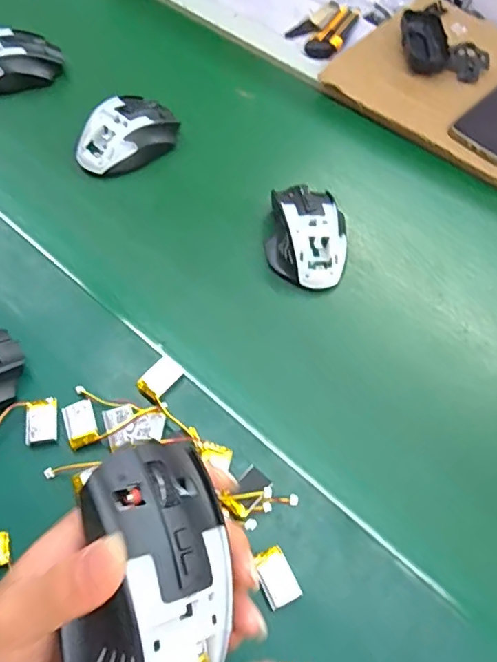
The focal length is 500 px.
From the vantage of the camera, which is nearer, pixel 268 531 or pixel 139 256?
pixel 268 531

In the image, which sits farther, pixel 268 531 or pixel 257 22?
pixel 257 22

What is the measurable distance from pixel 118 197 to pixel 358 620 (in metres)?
0.427

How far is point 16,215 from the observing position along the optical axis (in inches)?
19.15

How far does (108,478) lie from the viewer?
21.0 cm

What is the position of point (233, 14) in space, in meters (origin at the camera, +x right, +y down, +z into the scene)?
(-0.021, -0.445, 0.699)

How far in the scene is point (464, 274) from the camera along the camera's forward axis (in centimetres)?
49.2

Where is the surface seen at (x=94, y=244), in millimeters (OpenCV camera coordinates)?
(-152, -85, 491)

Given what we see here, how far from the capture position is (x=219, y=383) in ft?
1.565

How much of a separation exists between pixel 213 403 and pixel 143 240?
201mm

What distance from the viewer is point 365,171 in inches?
22.01

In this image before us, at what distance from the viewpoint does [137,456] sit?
21.9cm

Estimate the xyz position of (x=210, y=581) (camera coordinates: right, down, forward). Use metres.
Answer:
(-0.016, 0.104, 0.206)

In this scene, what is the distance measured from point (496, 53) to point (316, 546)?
0.666 metres

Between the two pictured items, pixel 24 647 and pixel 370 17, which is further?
pixel 370 17

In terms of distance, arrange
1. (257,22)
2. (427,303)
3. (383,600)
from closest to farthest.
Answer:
1. (383,600)
2. (427,303)
3. (257,22)

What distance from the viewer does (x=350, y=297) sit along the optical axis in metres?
0.454

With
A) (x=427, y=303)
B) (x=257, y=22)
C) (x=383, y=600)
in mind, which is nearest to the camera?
(x=383, y=600)

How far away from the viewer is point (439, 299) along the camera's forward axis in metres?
0.465

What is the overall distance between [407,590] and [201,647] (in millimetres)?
169

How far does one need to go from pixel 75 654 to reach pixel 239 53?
2.268 ft

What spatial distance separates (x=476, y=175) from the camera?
56.0 cm

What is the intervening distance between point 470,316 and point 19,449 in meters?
0.393
